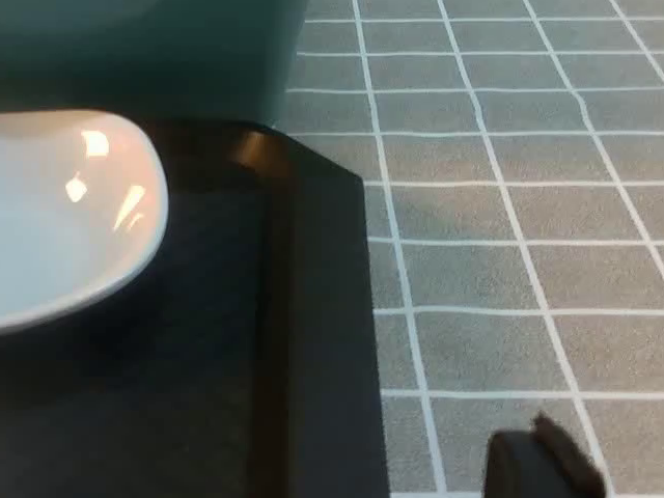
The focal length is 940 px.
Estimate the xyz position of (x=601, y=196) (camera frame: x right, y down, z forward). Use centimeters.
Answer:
(11.4, -2.2, 40.7)

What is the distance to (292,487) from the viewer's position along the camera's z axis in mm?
242

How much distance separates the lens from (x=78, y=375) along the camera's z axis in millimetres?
302

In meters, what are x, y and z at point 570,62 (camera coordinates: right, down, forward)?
(0.124, -0.097, 0.501)

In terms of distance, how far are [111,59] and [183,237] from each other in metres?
0.086

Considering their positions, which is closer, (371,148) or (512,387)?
(512,387)

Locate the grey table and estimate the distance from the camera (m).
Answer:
[629, 204], 0.402 m

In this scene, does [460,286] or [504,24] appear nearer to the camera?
[460,286]

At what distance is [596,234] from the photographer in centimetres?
38.5

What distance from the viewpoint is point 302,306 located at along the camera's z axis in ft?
0.958

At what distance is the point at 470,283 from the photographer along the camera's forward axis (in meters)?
0.358

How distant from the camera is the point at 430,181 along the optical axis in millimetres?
409

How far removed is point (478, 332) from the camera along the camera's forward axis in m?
0.337

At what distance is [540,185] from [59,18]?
0.211 meters

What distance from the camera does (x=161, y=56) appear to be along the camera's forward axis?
0.388 m

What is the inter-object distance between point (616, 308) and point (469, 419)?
82mm

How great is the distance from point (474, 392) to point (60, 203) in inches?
6.89
